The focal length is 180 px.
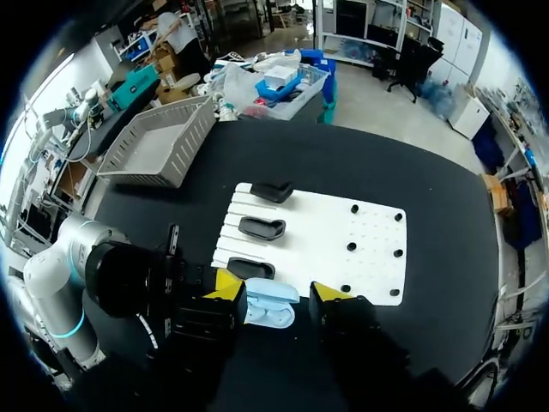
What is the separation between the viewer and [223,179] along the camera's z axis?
33.0 centimetres

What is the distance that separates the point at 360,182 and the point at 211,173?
0.287m

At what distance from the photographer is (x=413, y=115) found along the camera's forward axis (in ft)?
4.690

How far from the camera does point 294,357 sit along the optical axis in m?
0.202

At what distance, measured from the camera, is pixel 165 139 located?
0.419 metres

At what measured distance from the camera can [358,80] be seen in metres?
1.755

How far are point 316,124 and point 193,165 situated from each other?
0.290 metres

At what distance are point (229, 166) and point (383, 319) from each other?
0.386m

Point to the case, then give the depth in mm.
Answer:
(267, 306), 136 mm

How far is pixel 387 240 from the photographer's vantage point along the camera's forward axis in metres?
0.244

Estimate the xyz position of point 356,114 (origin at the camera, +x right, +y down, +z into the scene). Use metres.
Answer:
(0.762, -0.985, 1.447)

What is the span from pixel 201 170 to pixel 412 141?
6.008 feet

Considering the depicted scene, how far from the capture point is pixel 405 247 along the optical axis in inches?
9.26

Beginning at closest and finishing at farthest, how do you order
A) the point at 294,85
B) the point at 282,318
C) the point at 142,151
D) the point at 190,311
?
the point at 190,311 → the point at 282,318 → the point at 142,151 → the point at 294,85

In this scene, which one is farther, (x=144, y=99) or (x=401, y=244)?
(x=144, y=99)

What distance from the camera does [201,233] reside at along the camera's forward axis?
292 mm

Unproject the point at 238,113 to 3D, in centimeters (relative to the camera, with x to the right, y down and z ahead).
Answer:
(-15.2, -39.3, 60.8)

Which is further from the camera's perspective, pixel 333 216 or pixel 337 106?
pixel 337 106
